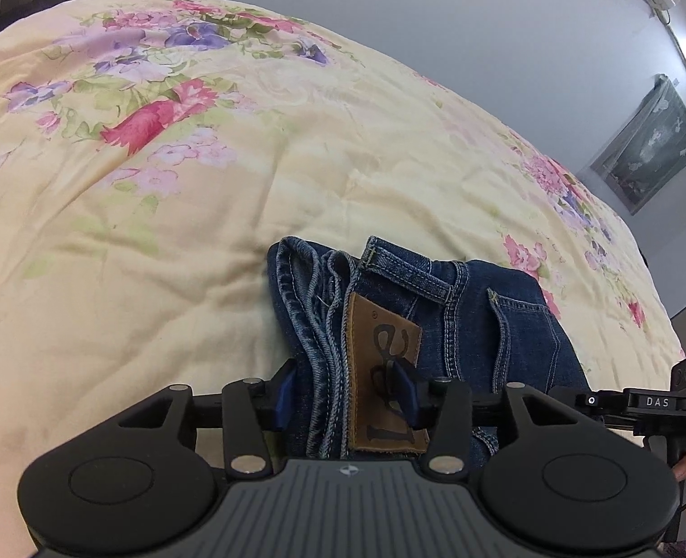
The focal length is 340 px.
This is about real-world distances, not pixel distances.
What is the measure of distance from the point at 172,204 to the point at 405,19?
1.71 meters

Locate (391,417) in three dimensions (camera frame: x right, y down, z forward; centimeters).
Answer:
(2.1, 6.0, 13.6)

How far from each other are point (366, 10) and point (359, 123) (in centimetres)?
146.4

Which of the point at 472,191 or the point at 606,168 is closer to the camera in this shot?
the point at 472,191

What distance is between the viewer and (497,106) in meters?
1.60

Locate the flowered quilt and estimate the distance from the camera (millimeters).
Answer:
[166,256], 149 millimeters

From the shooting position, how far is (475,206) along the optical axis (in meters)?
0.35

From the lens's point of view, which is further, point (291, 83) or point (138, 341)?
point (291, 83)

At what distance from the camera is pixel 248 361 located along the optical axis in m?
0.14

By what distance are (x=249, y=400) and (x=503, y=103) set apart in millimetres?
2050

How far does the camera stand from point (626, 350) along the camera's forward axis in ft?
1.22

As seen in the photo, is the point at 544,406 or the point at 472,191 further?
the point at 472,191

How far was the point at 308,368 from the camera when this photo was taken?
13.5cm

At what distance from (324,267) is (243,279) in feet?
0.14

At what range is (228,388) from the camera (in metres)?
0.09

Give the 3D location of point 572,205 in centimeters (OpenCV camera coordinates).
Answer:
(50.6, -16.6, 61.0)

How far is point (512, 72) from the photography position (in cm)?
143.4

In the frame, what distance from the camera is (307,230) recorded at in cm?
21.4
